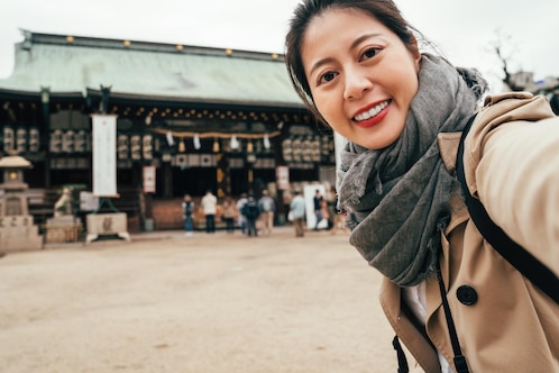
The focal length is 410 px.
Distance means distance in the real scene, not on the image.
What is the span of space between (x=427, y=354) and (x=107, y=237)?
13.2m

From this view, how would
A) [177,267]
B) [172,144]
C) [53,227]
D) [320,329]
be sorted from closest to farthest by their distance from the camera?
[320,329]
[177,267]
[53,227]
[172,144]

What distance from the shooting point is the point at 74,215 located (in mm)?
14012

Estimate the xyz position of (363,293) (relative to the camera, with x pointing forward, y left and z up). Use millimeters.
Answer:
(5372, -1072, -1381)

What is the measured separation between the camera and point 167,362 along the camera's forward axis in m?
3.20

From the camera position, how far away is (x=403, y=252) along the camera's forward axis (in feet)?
3.40

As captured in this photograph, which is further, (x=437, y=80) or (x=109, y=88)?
(x=109, y=88)

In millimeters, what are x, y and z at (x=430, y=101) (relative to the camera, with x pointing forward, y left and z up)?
(1051, -375, 211)

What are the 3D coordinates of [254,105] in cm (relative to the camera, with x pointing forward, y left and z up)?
(1564, 97, 307)

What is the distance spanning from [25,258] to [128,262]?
3.04 metres

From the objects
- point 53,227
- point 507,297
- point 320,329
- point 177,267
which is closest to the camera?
point 507,297

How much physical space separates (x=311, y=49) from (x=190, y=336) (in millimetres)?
3281

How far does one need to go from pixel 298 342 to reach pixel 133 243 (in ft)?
32.9

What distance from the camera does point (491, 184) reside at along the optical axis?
63cm

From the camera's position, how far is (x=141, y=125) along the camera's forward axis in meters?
15.4

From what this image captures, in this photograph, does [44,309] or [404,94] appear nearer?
[404,94]

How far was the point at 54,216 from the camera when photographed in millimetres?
14438

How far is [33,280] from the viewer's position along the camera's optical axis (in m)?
6.84

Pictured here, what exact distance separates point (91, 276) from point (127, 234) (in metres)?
6.34

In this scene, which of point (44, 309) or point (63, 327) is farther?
point (44, 309)

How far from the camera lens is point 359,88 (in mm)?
1094

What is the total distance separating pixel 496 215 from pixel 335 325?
370cm

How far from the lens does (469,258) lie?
0.86m
